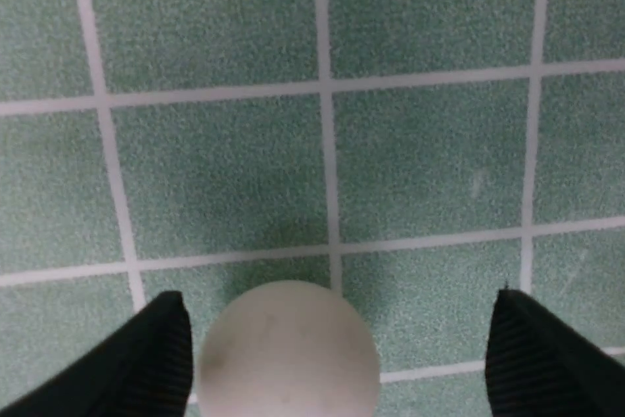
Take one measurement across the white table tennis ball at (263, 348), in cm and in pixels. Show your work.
Actual span ≈ 3.6 cm
Opposite edges: (202, 348), (375, 348)
Apparent span = 375 - 202 = 173 px
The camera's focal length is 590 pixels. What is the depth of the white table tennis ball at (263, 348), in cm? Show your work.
Distance from the camera = focal length · actual span / apparent span = 590 · 3.6 / 173 = 12.3 cm
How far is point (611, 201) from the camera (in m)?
0.15
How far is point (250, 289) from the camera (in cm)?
14.5
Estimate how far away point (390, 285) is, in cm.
14.9
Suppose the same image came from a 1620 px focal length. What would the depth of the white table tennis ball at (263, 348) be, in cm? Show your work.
Distance from the camera = focal length · actual span / apparent span = 1620 · 3.6 / 173 = 33.7 cm
